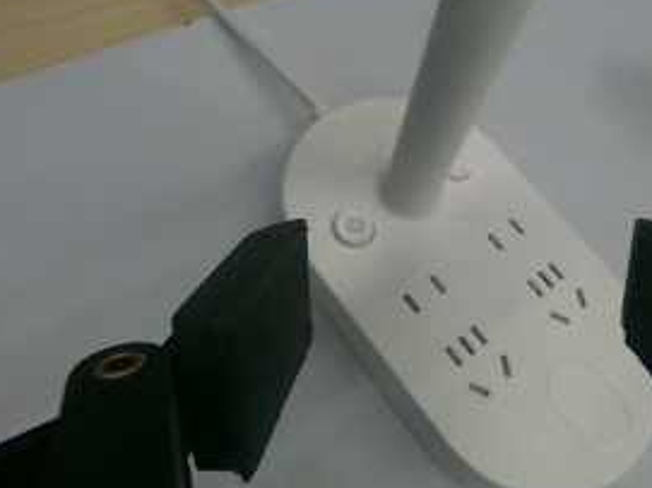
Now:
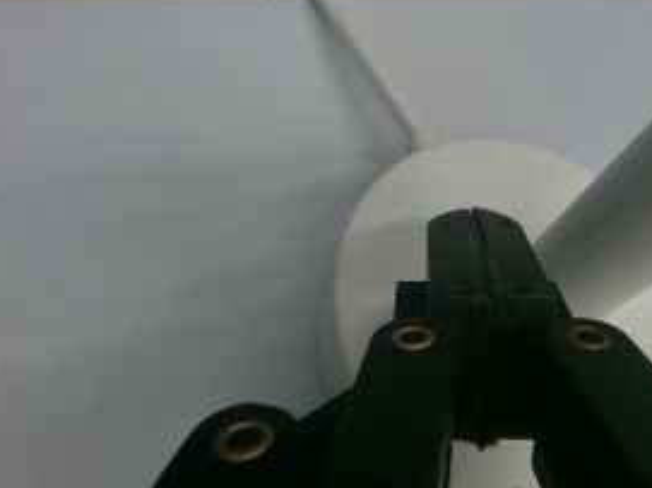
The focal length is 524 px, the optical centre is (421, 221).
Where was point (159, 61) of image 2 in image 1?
[127, 98]
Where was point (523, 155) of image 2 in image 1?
[387, 105]
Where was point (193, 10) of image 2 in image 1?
[137, 54]
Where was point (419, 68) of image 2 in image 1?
[311, 52]
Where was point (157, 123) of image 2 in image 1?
[142, 143]
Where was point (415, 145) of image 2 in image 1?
[316, 114]
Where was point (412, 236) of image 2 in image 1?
[325, 175]
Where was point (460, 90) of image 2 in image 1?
[345, 61]
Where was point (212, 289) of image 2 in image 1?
[214, 238]
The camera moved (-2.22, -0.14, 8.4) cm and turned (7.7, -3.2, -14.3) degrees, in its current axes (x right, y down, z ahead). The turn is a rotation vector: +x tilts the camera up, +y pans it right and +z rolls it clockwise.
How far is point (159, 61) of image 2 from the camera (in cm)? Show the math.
In image 1: (127, 98)
Lens distortion: small
Without the rotation = (127, 98) rotated by (-7.7, 3.2, 14.3) degrees = (200, 111)
Disparity in y = 111 - 61 = 50 px
Pixels from centre = 111 - 221 = -110 px
Depth = (focal length * move down - pixels from centre * move ahead) / disparity = (524 * (-0.14) - (-110) * 8.4) / 50 = (-73.36 - (-924)) / 50 = 850.64 / 50 = 17.0 cm
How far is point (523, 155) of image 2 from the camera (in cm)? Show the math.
In image 1: (387, 105)
Lens distortion: small
Without the rotation = (387, 105) rotated by (-7.7, 3.2, 14.3) degrees = (437, 175)
Disparity in x = 437 - 523 = -86 px
Pixels from centre = 437 - 421 = 16 px
Depth = (focal length * move right - pixels from centre * move ahead) / disparity = (524 * (-2.22) - 16 * 8.4) / (-86) = (-1163.28 - 134.4) / (-86) = -1297.68 / (-86) = 15.1 cm
